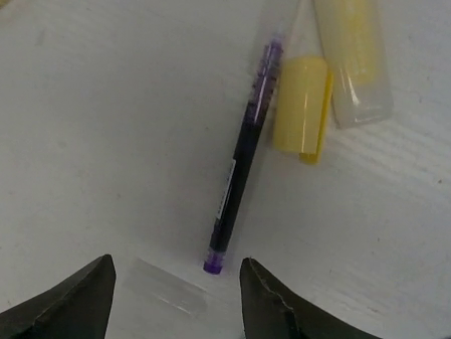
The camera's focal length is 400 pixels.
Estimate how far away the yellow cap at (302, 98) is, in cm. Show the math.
Physical span ~ 3.9 cm
Endpoints: (294, 152), (310, 56)
Span in pixels = sqrt((310 - 294)**2 + (152 - 56)**2) = 97 px
Depth = focal length * physical span / span in pixels = 400 * 3.9 / 97 = 16.1 cm
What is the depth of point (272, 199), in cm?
19.3
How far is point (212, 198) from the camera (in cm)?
19.9
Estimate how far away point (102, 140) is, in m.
0.205
